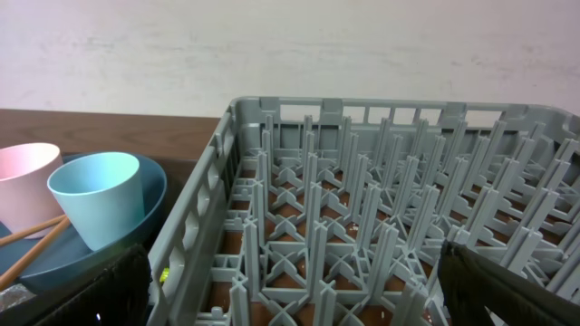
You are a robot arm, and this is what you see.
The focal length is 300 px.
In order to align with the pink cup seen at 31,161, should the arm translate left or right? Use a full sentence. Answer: Relative to my fingers, the pink cup seen at 31,161 is on my left.
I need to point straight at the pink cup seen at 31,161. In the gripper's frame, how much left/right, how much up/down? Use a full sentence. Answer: To line the gripper up with the pink cup seen at 31,161 in its own frame, it should move 274 mm left and 57 mm down.
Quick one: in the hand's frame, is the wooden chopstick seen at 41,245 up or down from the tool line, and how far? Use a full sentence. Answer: The gripper's vertical error to the wooden chopstick seen at 41,245, expressed in its own frame, is 103 mm down.
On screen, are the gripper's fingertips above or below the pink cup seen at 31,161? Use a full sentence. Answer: The gripper's fingertips appear below the pink cup seen at 31,161 in the image.
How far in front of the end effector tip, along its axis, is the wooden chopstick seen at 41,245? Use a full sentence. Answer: Only counting the approach direction, the wooden chopstick seen at 41,245 is forward of the fingertip plane by 129 mm.
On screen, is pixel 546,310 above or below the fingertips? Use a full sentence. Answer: Pixel 546,310 appears below the fingertips in the picture.
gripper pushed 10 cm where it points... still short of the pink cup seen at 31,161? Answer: yep
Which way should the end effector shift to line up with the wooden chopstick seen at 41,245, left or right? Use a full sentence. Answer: To grasp the wooden chopstick seen at 41,245, the jaws have to slide left.
